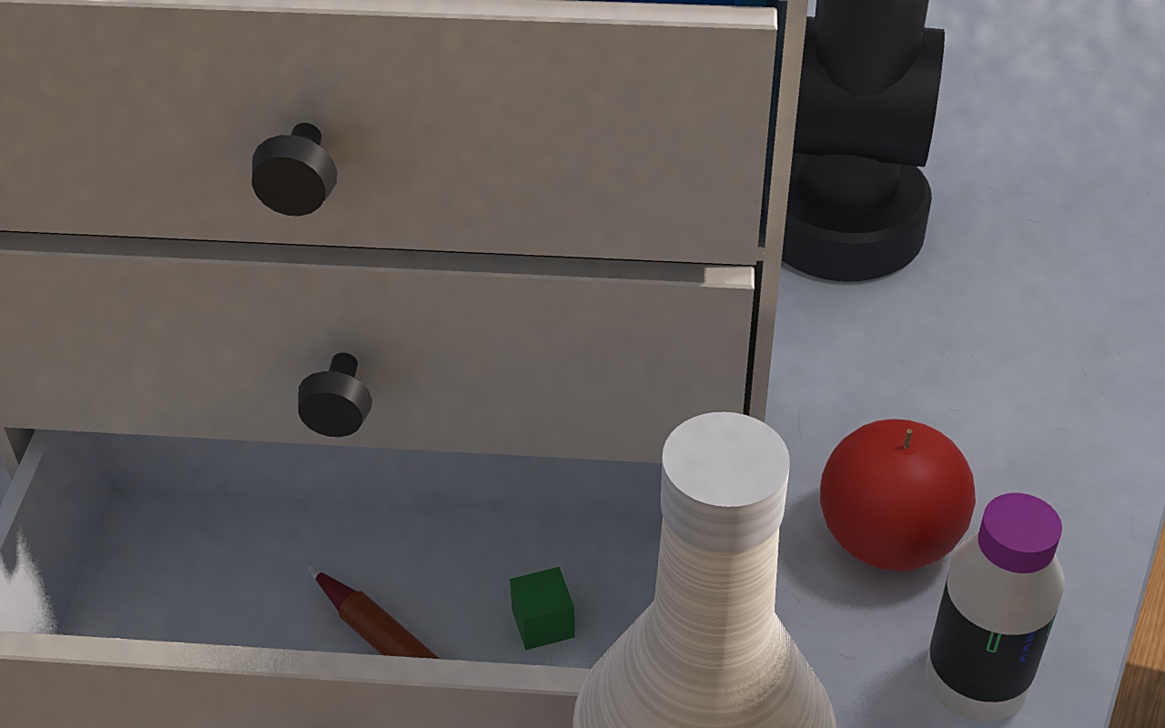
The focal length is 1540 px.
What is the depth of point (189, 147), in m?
0.522
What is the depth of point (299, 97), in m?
0.503
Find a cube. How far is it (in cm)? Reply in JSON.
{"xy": [542, 608], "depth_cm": 66.4}
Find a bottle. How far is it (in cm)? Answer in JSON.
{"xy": [997, 610], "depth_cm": 60.8}
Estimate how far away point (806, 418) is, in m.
0.787
